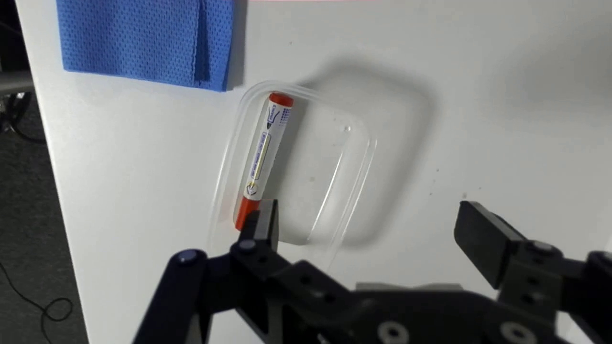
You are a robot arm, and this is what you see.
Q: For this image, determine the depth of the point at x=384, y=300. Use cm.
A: I'd say 9.1 cm.
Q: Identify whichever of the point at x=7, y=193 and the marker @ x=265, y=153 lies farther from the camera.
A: The point at x=7, y=193 is farther.
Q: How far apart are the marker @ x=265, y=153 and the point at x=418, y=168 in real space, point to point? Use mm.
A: 146 mm
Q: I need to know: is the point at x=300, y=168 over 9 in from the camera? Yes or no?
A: Yes.
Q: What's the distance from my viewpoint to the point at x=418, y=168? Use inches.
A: Its depth is about 13.3 in.
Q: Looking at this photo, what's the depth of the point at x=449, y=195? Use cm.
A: I'd say 34.8 cm.
